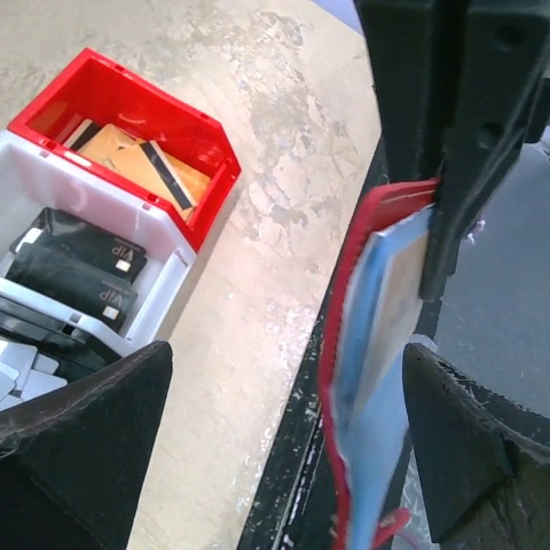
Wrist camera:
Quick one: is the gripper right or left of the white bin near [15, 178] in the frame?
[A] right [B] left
A
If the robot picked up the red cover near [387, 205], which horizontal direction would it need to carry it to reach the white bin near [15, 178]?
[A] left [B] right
A
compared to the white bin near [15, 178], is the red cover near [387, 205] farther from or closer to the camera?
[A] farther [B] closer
B
